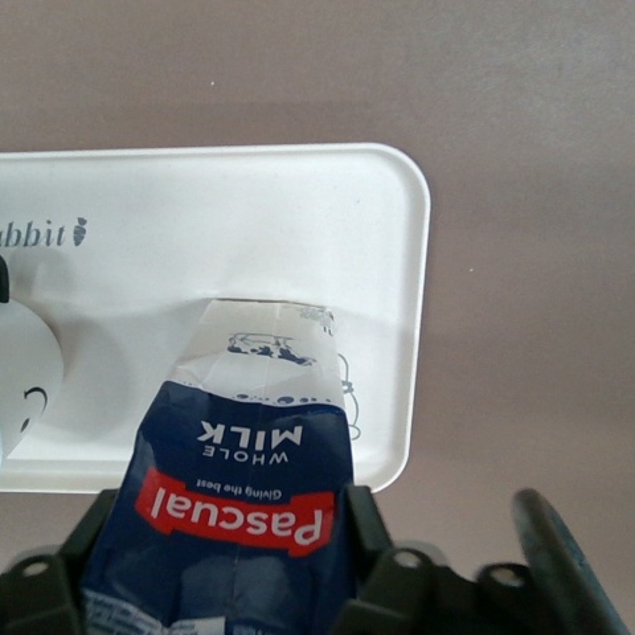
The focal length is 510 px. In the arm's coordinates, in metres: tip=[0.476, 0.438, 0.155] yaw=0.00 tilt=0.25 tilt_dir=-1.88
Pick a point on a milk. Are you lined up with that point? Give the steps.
Milk: pixel (240, 449)
Where the gripper would land: (268, 328)
Error right in the picture ≈ 0.003 m
Error up in the picture ≈ 0.027 m (as if seen from straight overhead; perspective puts the point's pixel below the landing spot)
Picture right, in the arm's axes = (cos(yaw), sin(yaw)) = (cos(0.00), sin(0.00)) = (1.000, 0.000)
Picture up, in the arm's axes = (-sin(yaw), cos(yaw)) = (0.000, 1.000)
Move = error right · picture right + error up · picture up = 0.003 · (1.000, 0.000) + 0.027 · (0.000, 1.000) = (0.003, 0.027) m
New position = tip + move = (0.476, 0.438) + (0.003, 0.027) = (0.479, 0.465) m
Distance to move = √(0.003² + 0.027²) = 0.027 m
Lined up (within 0.02 m)? 0.027 ≥ 0.02, so no
